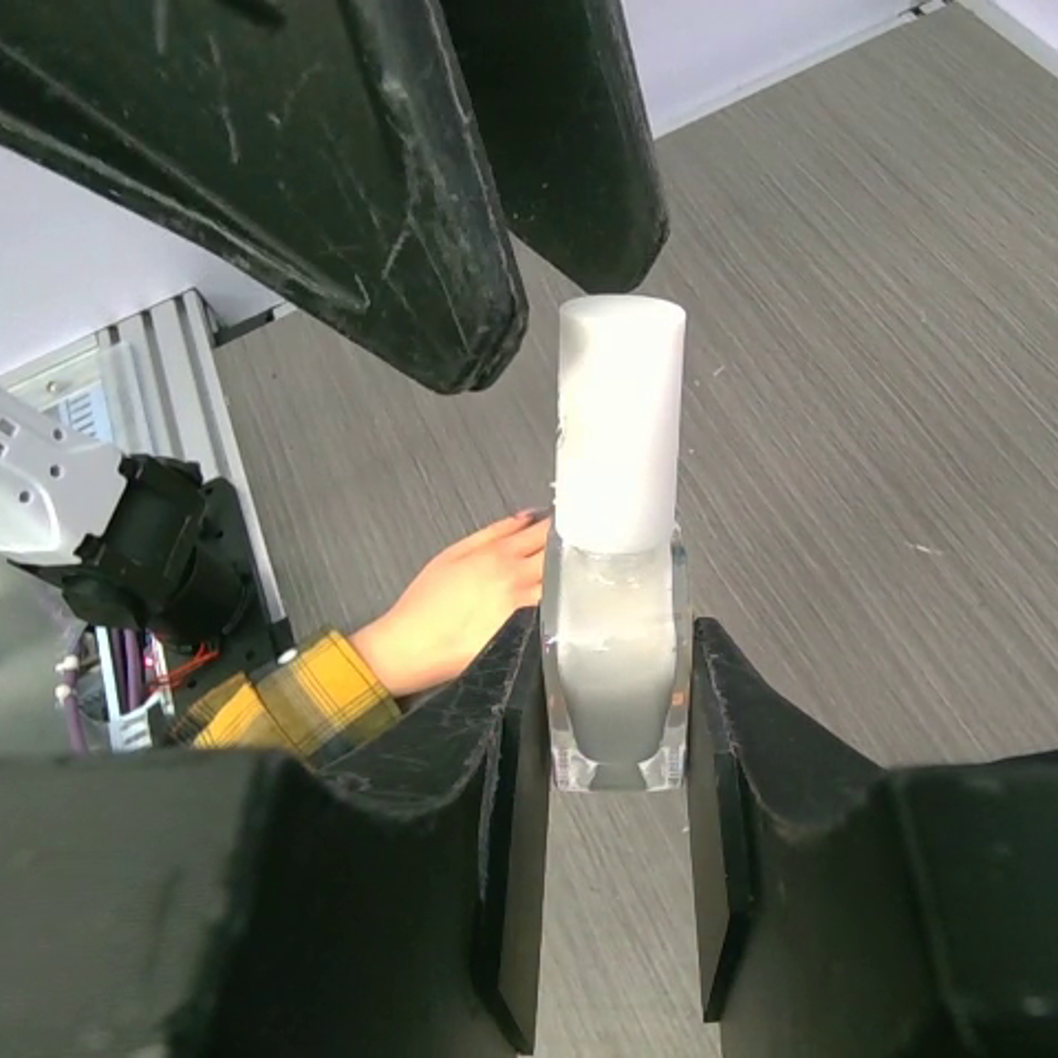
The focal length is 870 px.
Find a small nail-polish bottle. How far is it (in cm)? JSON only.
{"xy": [616, 611], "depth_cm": 11.5}
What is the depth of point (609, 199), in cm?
12.1
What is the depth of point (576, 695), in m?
0.12
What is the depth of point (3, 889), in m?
0.03
